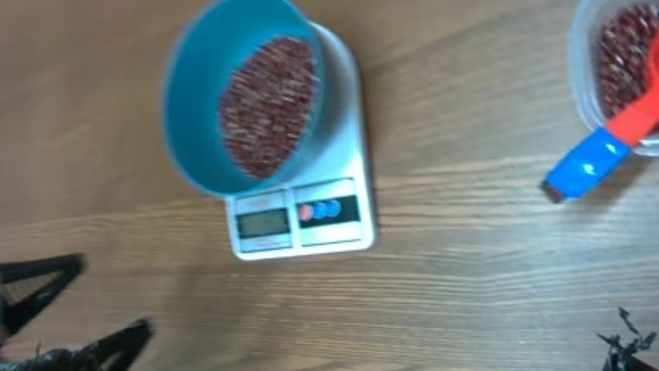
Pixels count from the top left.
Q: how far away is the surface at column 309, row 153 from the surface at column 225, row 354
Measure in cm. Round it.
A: 24
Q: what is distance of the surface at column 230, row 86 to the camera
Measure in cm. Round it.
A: 49
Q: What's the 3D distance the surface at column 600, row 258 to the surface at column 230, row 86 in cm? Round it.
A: 35
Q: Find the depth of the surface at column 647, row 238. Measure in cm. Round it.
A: 35
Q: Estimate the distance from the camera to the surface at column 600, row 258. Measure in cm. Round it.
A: 36
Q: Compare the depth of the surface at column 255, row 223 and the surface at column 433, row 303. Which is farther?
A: surface at column 255, row 223
